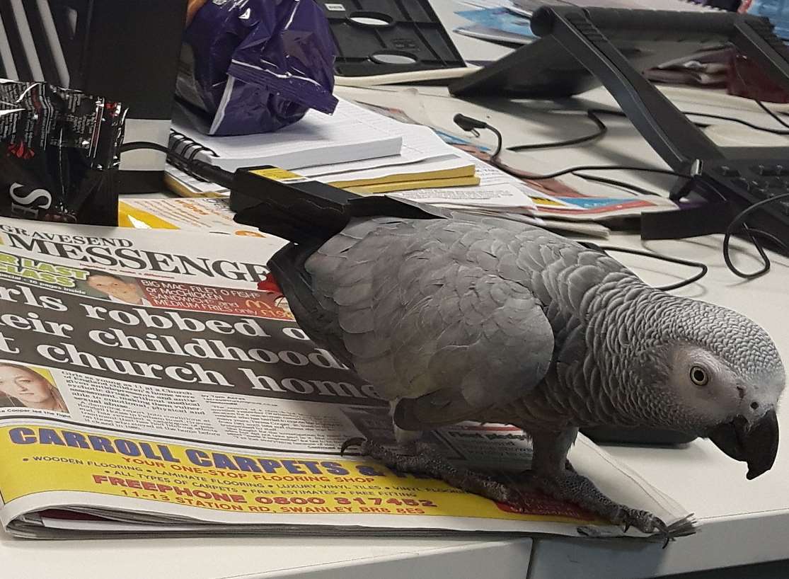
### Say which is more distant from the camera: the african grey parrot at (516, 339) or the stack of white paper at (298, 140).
As for the african grey parrot at (516, 339) and the stack of white paper at (298, 140), the farther away is the stack of white paper.

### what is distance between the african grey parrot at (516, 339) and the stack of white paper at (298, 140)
The 3D distance between the african grey parrot at (516, 339) and the stack of white paper at (298, 140) comes to 41.9 centimetres.

